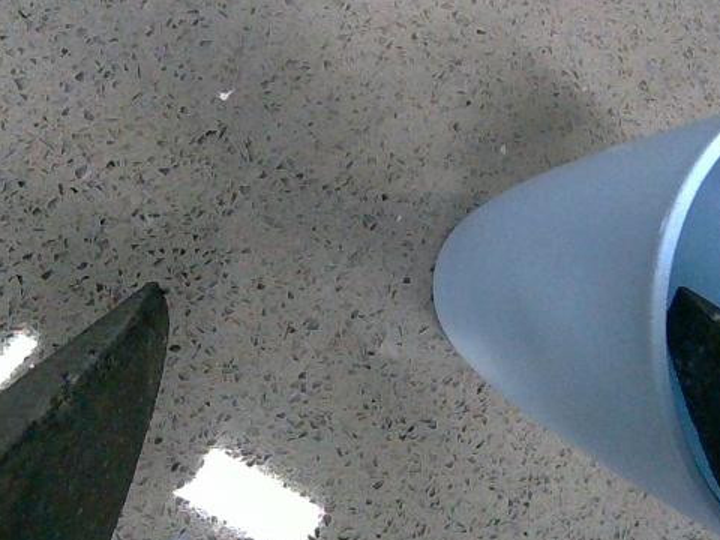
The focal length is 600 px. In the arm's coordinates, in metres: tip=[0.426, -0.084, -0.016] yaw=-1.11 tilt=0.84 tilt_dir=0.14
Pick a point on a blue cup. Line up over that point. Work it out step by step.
Blue cup: at (578, 303)
Spot straight below the gripper: (292, 337)
Error right in the image: about 0.027 m
Error up in the image: about 0.005 m
Image right, in the arm's axes = (cos(yaw), sin(yaw)) = (cos(-1.11), sin(-1.11)) = (0.445, -0.896)
Image up, in the arm's axes = (-sin(yaw), cos(yaw)) = (0.896, 0.445)
Move = error right * image right + error up * image up = 0.027 * (0.445, -0.896) + 0.005 * (0.896, 0.445) = (0.016, -0.022) m
New position = tip + move = (0.426, -0.084) + (0.016, -0.022) = (0.442, -0.106) m
Length of the move = sqrt(0.016^2 + (-0.022)^2) = 0.027 m
Already lined up (within 0.02 m)? 0.027 >= 0.02, so no
